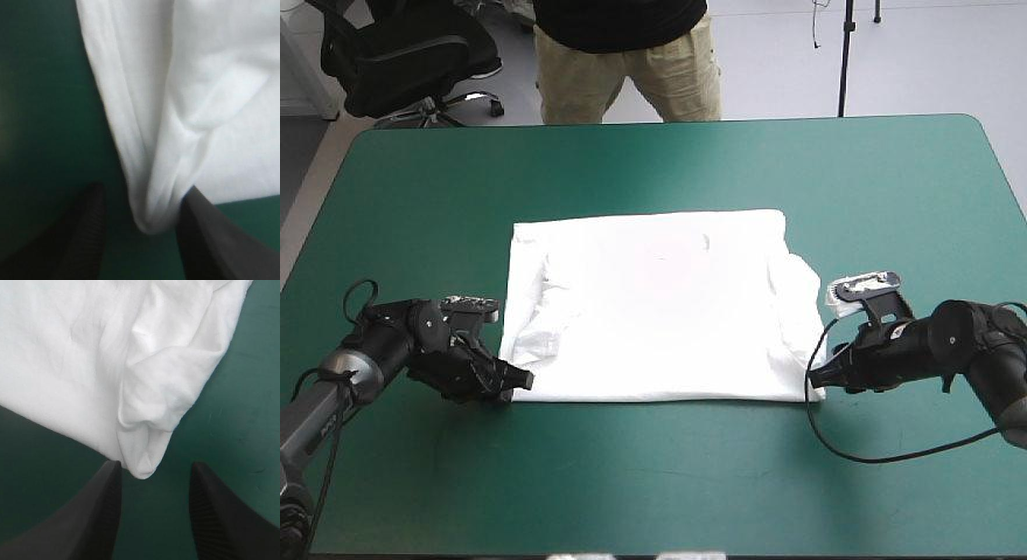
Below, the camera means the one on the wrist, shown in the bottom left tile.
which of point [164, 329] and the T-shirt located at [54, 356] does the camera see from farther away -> T-shirt located at [54, 356]
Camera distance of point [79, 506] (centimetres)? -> 8.6
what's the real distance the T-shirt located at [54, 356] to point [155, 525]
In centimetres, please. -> 13.4
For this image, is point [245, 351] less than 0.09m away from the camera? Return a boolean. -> false
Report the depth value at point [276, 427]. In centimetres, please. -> 17.6
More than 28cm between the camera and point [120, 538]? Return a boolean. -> false
